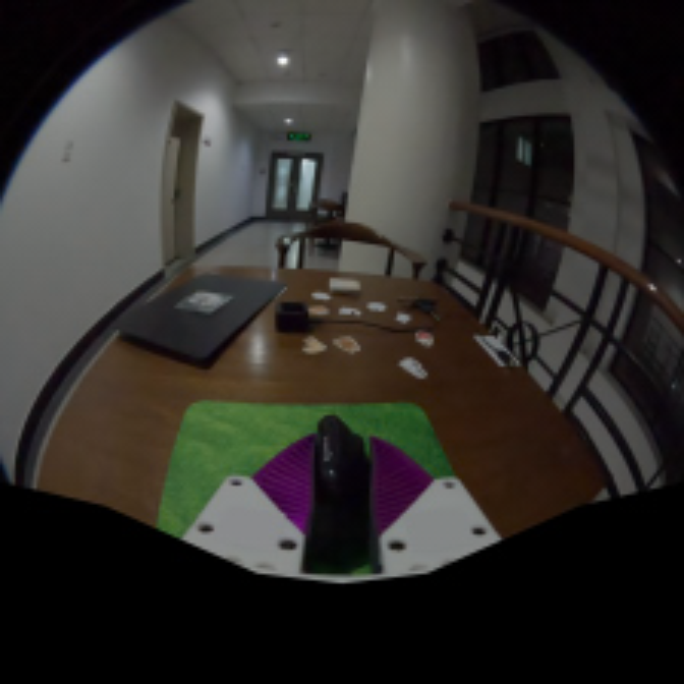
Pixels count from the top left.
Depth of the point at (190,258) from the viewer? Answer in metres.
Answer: 3.053 m
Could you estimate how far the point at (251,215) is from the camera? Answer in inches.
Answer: 228.4 in
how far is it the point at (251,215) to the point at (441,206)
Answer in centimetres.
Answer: 576.9 cm
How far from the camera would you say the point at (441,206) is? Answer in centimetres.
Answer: 132.1 cm
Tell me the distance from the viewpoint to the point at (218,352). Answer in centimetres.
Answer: 32.9 cm
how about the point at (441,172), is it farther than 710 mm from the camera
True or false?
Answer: true
